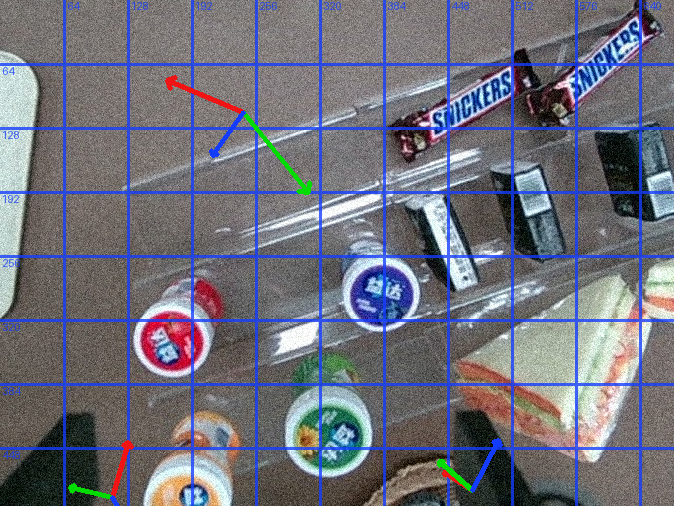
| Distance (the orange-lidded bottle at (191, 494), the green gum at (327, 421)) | 9.7 centimetres |
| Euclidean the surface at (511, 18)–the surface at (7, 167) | 50.3 centimetres |
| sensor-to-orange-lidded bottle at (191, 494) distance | 39.2 centimetres |
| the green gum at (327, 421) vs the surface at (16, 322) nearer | The green gum at (327, 421) |
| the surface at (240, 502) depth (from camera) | 64.9 centimetres |
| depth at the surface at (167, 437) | 63.1 centimetres |
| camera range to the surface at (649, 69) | 58.1 centimetres |
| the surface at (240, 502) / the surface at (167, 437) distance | 10.3 centimetres |
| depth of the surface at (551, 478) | 65.9 centimetres |
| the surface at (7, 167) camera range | 57.0 centimetres |
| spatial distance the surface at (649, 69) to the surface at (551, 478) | 42.5 centimetres |
